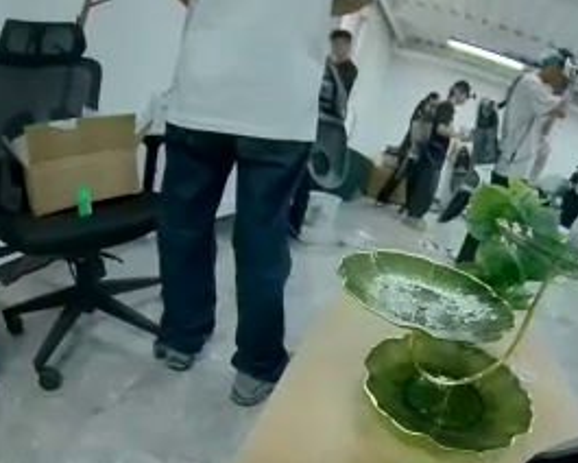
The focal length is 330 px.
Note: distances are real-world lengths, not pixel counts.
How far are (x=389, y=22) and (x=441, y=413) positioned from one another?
5991 millimetres

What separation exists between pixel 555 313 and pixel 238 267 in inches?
89.90

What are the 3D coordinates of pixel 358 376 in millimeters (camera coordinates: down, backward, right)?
(205, -437, 90)

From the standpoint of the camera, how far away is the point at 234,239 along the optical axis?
88.0cm

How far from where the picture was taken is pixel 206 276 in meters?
1.023

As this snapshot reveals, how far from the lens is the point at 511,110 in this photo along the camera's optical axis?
1.553 m

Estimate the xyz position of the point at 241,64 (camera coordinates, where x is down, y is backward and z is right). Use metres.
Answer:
(-0.345, -0.719, -0.113)

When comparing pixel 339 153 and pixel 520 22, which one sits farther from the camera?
pixel 520 22

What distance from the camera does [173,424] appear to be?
0.849 meters

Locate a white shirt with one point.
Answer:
[269,14]

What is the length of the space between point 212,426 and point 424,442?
0.705 m

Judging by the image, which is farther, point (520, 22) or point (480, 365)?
point (520, 22)

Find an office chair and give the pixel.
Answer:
(57, 221)

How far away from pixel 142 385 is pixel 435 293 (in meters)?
0.966

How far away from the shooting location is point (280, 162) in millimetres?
791

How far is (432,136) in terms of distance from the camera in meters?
3.257

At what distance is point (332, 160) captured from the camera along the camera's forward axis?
2.165 metres

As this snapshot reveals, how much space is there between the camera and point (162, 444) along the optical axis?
0.783m

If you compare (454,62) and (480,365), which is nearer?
(480,365)
